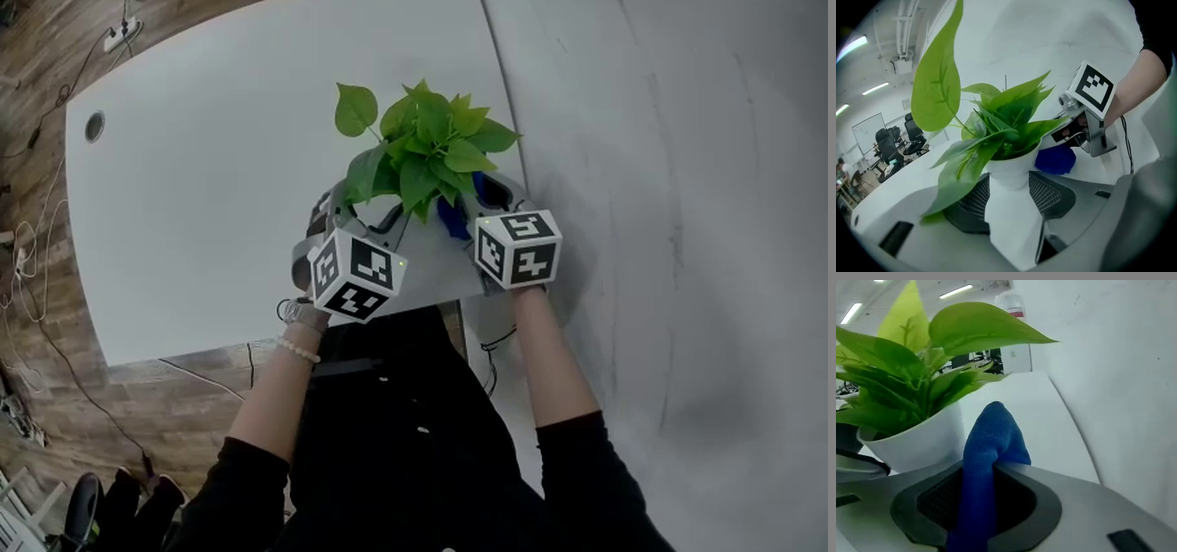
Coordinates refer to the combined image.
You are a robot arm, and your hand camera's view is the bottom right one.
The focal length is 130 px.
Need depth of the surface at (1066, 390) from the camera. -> 10.5 inches
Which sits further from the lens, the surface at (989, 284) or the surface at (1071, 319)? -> The surface at (989, 284)
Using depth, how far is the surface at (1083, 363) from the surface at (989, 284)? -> 221.6 inches
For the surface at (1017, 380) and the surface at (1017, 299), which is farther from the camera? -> The surface at (1017, 299)
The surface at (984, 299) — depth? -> 138.8 inches
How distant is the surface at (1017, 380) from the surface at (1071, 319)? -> 9.9 inches
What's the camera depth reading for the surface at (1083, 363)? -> 6.5 inches
